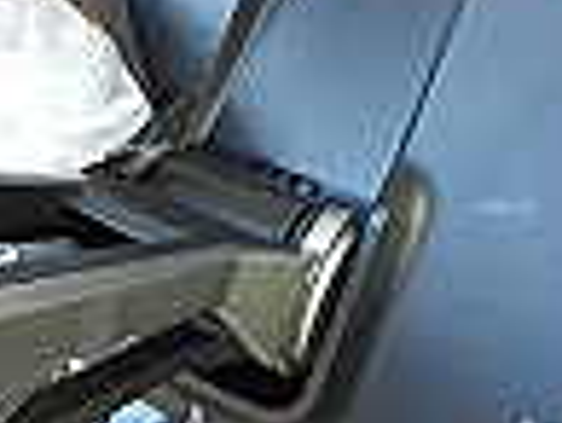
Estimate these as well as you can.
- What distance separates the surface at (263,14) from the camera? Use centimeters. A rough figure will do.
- around 49 centimeters
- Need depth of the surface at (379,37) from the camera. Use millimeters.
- around 449 millimeters
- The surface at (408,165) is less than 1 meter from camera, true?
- yep
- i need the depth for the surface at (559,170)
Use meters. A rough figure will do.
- around 0.38 meters
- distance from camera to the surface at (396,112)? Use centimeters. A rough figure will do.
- around 43 centimeters
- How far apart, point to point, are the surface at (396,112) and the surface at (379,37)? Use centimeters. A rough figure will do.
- around 7 centimeters
